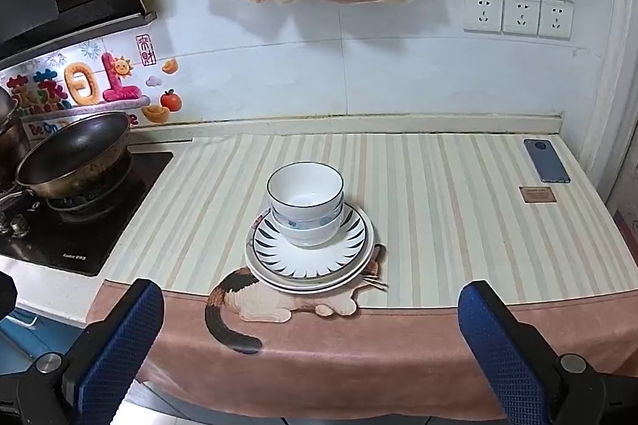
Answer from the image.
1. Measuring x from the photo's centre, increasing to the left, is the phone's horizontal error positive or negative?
negative
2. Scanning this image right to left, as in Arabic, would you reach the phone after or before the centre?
before
